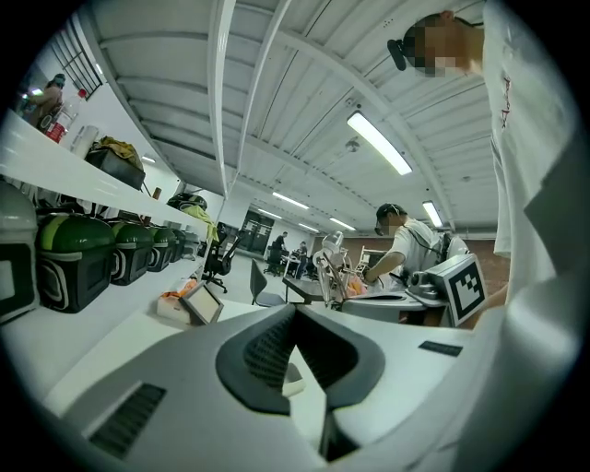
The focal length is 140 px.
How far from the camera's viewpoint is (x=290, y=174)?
135.01 inches

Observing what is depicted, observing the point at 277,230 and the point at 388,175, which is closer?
the point at 388,175

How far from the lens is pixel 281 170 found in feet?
10.84

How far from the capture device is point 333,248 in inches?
15.36

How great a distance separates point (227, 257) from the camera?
212.3 cm

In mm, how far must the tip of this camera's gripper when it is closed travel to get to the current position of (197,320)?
323

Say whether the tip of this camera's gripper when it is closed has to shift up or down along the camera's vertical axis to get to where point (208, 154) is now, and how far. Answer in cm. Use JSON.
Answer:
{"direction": "up", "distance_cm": 56.6}

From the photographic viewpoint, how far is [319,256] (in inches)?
15.63

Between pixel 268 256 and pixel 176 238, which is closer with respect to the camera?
pixel 176 238

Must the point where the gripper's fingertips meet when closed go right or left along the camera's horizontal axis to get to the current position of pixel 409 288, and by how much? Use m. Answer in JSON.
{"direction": "right", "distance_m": 0.171}

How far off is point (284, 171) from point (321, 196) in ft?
4.64

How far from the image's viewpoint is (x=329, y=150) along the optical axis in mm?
2264

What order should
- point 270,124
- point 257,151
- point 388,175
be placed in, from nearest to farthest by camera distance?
1. point 270,124
2. point 388,175
3. point 257,151

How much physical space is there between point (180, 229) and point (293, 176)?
2.84 meters

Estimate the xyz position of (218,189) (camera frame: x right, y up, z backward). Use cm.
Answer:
(-81.0, 48.0, -136.1)

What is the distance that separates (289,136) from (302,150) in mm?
386

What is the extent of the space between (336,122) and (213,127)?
6.221ft

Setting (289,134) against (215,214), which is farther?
(215,214)

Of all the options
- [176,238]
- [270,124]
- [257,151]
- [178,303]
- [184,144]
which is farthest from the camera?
[257,151]

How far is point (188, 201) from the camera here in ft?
3.72

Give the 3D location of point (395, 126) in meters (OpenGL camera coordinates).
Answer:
(1.238, 1.302, -1.207)

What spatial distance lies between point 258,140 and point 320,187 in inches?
76.87

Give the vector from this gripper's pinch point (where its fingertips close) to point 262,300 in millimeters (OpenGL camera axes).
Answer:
(-341, -656, -1250)

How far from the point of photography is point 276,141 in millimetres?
2387

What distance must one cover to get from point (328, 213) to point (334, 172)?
6.919 ft

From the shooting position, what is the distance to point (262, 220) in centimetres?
458.8

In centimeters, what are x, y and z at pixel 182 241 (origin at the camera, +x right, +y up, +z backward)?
(-97.3, -6.4, -101.9)
